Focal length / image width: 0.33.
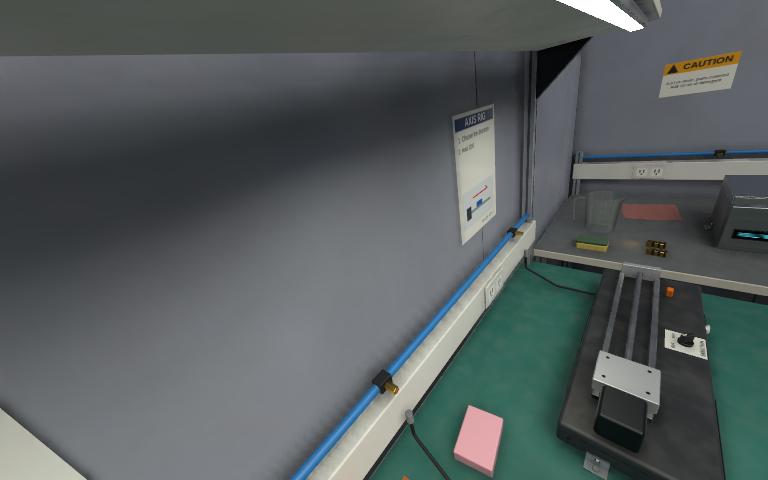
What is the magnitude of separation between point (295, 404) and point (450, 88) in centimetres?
60.7

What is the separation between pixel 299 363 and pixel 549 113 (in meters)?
1.215

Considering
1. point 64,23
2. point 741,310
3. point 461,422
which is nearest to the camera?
point 64,23

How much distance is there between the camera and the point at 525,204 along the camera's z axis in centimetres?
94.3

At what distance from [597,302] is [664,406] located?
28.2 centimetres

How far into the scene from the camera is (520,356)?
0.695m

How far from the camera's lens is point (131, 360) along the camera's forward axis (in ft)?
0.801

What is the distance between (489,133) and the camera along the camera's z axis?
0.697 metres

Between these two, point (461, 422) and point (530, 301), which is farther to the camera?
point (530, 301)

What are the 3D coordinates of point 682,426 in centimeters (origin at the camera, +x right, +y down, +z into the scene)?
(49.2, 30.7, 45.5)

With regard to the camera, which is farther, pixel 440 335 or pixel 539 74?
pixel 539 74

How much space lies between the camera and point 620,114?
130.0cm

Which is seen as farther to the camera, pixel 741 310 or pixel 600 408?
pixel 741 310

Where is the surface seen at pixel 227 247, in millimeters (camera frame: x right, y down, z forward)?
(-163, 8, 288)

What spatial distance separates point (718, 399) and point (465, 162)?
0.673 meters

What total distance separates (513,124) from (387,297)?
66.1cm

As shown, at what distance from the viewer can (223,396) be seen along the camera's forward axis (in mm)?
309

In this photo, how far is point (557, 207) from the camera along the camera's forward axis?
1434 mm

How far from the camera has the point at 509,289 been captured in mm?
929

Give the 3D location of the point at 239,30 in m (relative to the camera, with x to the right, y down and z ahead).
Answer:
(-0.095, -0.137, 0.181)

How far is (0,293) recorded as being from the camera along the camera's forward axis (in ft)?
0.613

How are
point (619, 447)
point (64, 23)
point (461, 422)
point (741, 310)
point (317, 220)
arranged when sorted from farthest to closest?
point (741, 310)
point (461, 422)
point (619, 447)
point (317, 220)
point (64, 23)

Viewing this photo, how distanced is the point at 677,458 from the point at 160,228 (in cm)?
75.2
